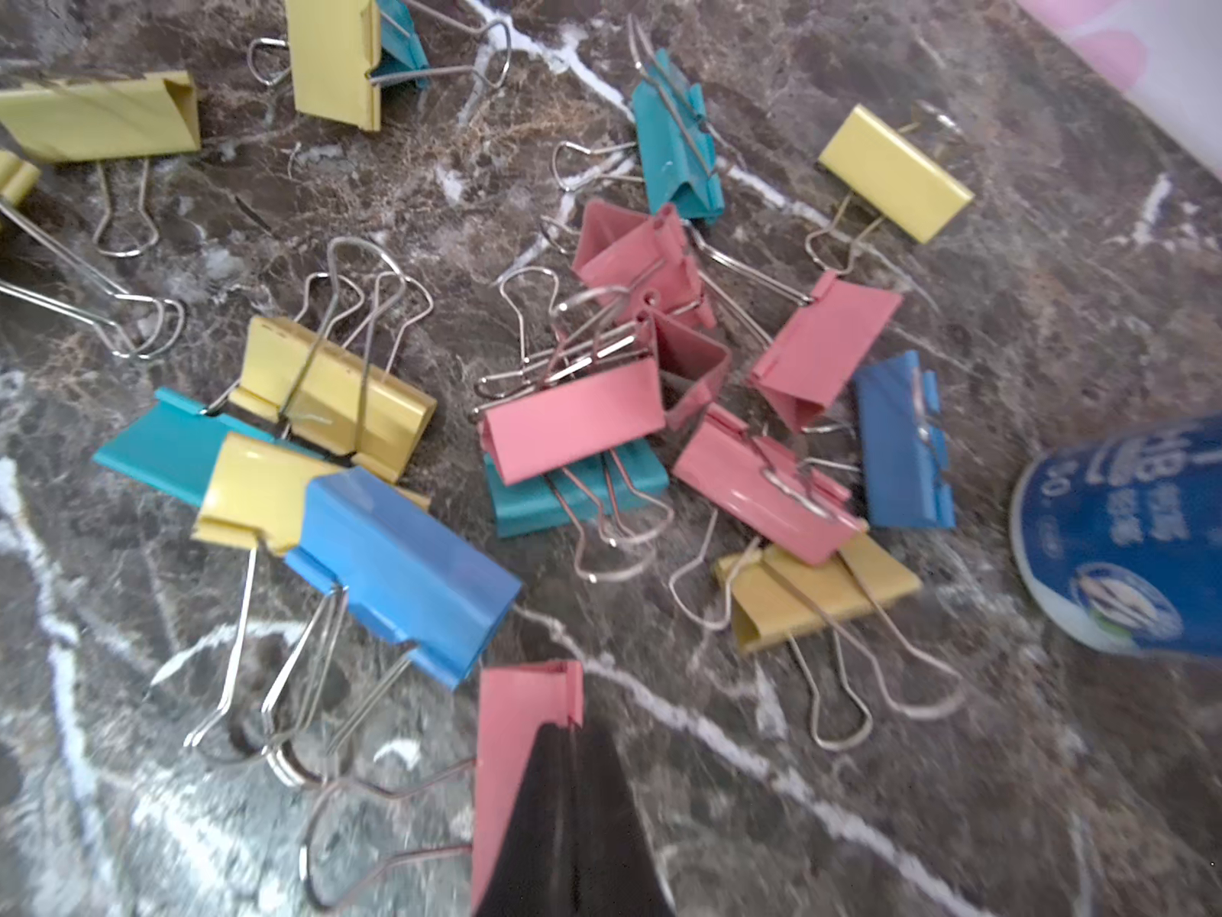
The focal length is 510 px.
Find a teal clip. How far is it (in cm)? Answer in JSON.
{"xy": [678, 166], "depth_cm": 17.3}
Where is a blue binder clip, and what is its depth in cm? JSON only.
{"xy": [907, 460], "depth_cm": 16.0}
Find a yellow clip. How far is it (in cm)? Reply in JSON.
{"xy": [113, 119], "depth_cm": 16.1}
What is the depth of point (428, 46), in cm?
19.6
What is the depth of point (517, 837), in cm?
6.7
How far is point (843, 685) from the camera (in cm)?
15.8
